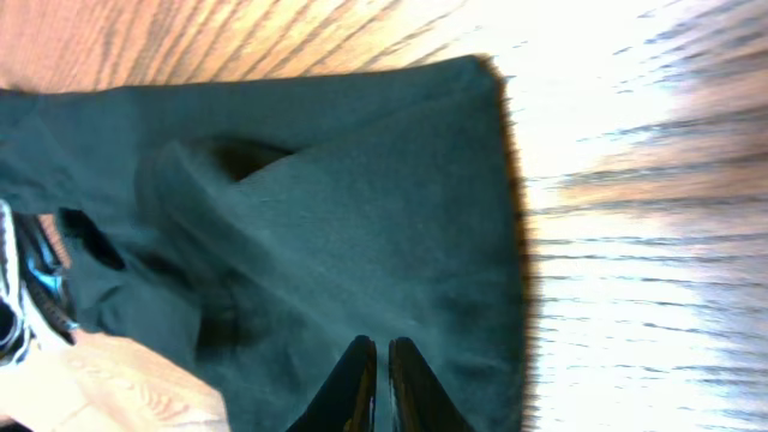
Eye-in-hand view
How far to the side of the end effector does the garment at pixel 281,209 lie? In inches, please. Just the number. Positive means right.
-1.6
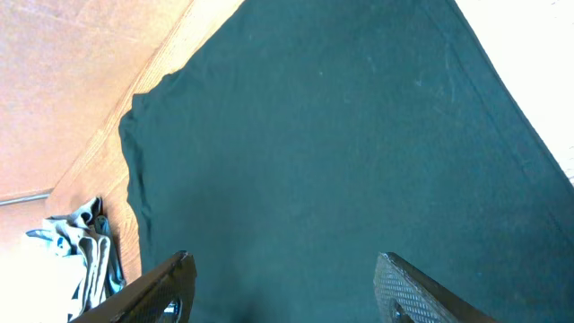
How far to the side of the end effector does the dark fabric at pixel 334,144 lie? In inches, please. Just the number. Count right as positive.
+2.2
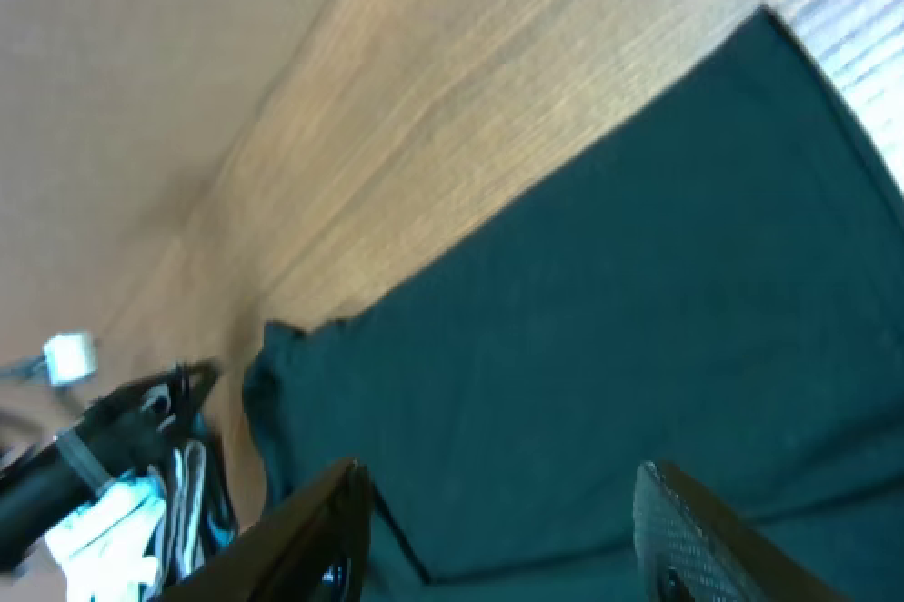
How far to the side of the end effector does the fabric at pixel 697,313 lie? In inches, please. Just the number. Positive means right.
+4.0
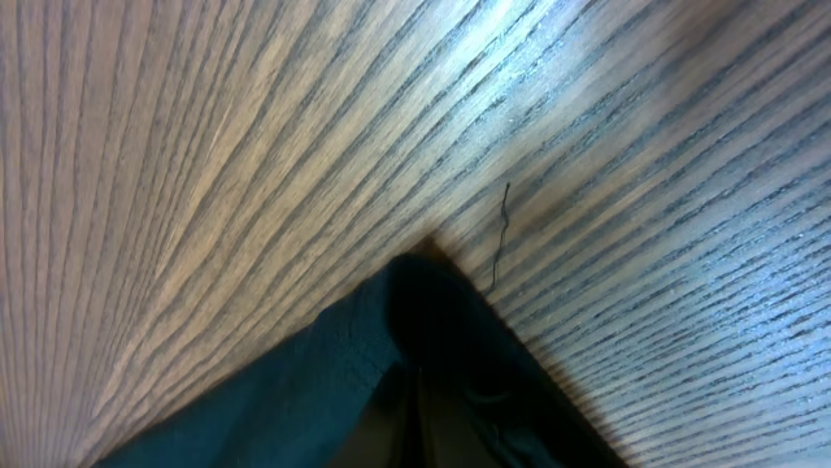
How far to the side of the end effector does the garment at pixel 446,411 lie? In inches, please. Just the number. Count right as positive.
+0.2
